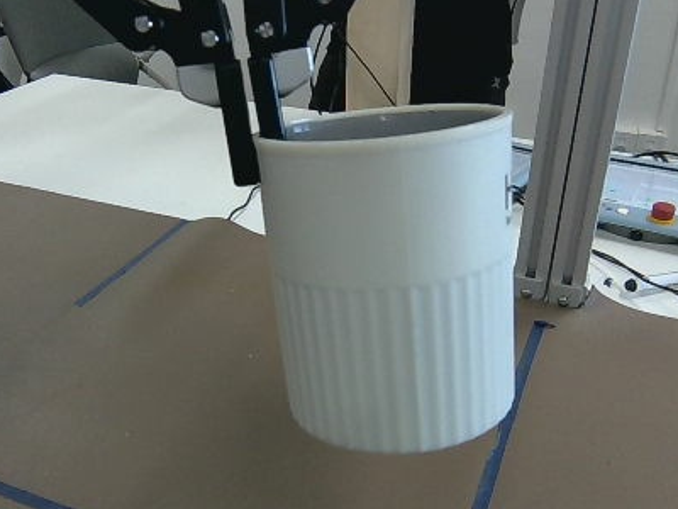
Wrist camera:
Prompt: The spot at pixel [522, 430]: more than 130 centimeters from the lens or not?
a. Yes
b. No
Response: b

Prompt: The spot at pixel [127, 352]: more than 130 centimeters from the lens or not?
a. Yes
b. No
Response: b

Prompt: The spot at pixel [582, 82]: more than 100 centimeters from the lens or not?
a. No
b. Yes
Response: a

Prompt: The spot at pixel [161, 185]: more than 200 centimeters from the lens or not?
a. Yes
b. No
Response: b

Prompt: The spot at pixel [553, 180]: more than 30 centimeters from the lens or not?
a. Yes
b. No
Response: a

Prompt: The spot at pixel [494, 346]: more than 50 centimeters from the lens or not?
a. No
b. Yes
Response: a

